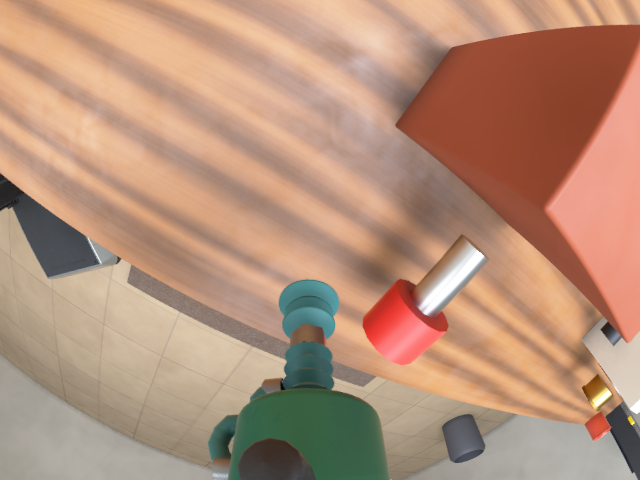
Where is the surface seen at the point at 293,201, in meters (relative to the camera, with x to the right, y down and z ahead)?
(-0.021, -0.030, 0.236)

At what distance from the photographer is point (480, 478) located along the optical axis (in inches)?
75.95

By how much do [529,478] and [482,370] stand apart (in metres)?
2.671

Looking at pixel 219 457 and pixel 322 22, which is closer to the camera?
pixel 219 457

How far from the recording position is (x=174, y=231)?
24.5 centimetres

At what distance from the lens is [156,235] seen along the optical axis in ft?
0.809

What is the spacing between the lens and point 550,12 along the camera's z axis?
0.153 metres

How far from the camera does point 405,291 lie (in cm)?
20.2

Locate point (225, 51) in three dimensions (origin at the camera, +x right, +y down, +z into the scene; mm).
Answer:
(-68, -135, 179)

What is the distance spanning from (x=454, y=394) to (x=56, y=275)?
142.4 cm

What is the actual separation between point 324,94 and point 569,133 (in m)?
0.169

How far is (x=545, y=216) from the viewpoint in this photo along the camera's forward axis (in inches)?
2.68

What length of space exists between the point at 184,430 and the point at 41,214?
2.029 m

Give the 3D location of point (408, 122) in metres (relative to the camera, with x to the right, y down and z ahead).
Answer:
(0.059, -0.078, 0.184)

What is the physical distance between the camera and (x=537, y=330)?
1.074 ft

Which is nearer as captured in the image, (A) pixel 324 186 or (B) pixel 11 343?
(A) pixel 324 186

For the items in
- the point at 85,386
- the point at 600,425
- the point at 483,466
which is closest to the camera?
the point at 600,425

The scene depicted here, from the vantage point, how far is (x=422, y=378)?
0.354 m

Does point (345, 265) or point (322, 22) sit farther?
point (345, 265)

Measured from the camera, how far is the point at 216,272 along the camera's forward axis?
26.6 centimetres

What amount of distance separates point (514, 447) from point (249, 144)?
122.84 inches

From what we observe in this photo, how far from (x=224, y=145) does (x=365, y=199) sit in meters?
0.118

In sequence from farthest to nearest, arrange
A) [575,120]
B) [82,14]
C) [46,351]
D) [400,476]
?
[400,476]
[46,351]
[82,14]
[575,120]
